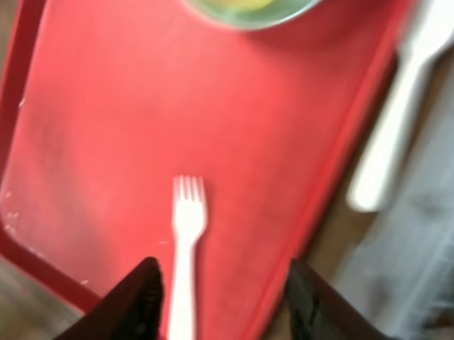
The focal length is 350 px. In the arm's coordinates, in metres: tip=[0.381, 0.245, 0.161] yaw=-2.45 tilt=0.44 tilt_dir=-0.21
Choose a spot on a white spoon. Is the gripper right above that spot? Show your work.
White spoon: pixel (435, 30)
Going straight down, the gripper lands at: (289, 173)
Error right in the image ≈ 0.089 m
Error up in the image ≈ 0.096 m
Image right, in the arm's axes = (cos(yaw), sin(yaw)) = (cos(-2.45), sin(-2.45)) = (-0.770, -0.638)
Image up, in the arm's axes = (-sin(yaw), cos(yaw)) = (0.638, -0.770)
Move = error right × image right + error up × image up = 0.089 × (-0.770, -0.638) + 0.096 × (0.638, -0.770) = (-0.007, -0.131) m
Target = tip + move = (0.381, 0.245) + (-0.007, -0.131) = (0.374, 0.114) m
Distance to move = √((-0.007)² + (-0.131)²) = 0.131 m
Lined up (within 0.02 m)? 0.131 ≥ 0.02, so no
